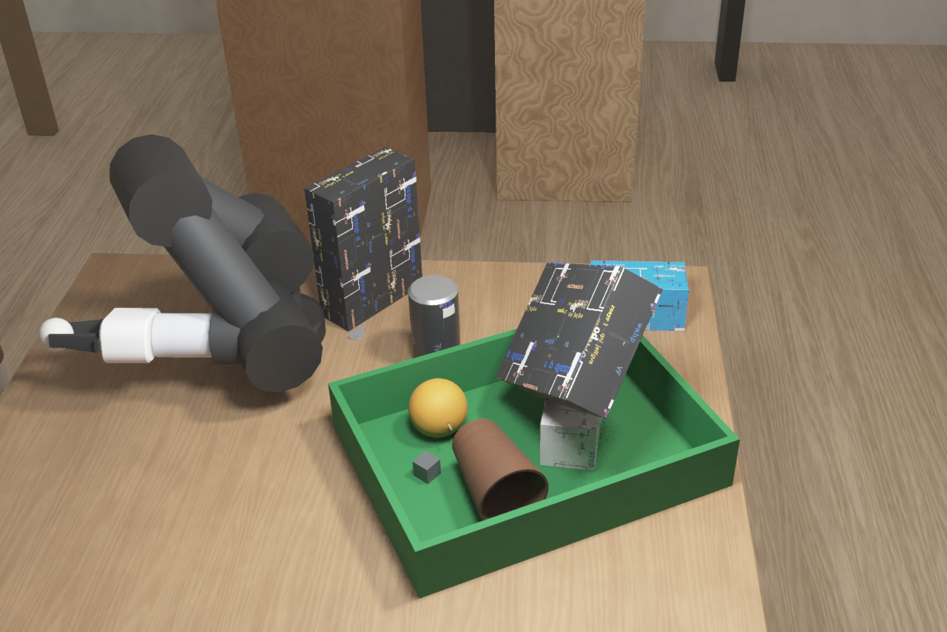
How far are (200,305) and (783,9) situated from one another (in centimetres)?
287.7

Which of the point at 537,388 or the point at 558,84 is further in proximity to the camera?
the point at 558,84

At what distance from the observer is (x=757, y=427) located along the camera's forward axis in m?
2.328

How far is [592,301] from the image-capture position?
4.056ft

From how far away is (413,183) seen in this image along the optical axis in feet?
5.104

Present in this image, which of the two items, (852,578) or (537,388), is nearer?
(537,388)

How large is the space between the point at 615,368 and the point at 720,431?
166mm

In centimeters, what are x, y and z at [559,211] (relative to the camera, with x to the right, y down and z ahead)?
(23.8, -28.9, 304.8)

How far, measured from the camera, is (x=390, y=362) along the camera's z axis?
59.69 inches

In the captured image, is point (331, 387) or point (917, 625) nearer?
point (331, 387)

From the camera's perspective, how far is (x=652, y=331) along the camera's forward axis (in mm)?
1557

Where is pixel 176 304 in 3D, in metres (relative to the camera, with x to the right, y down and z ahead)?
(-0.441, -0.017, 1.640)

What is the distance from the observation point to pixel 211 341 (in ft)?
4.521

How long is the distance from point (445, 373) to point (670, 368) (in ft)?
0.939

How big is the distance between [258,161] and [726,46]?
1.678 metres

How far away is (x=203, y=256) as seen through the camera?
135.2cm

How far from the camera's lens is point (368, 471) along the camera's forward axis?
50.10 inches
